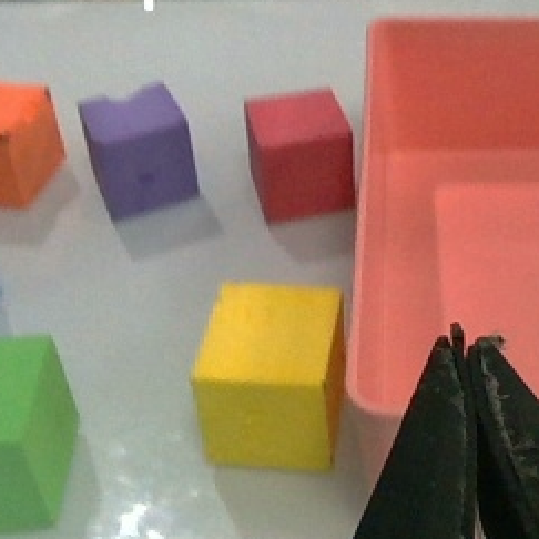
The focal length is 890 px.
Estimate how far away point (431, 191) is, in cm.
59.5
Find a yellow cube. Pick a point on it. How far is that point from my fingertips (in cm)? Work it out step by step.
Where the fingertips would meet: at (427, 355), depth ~ 10.0 cm
Yellow cube: at (265, 378), depth ~ 38.2 cm
Ahead = object depth - fingertip depth = 38.2 - 10.0 = 28.2 cm
Right of the fingertips ~ -4.8 cm
Down from the fingertips ~ 7.3 cm
Total distance = sqrt(ahead**2 + right**2 + down**2) = sqrt(28.2**2 + (-4.8)**2 + 7.3**2) = 29.5 cm
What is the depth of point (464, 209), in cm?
57.9
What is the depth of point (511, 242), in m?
0.55
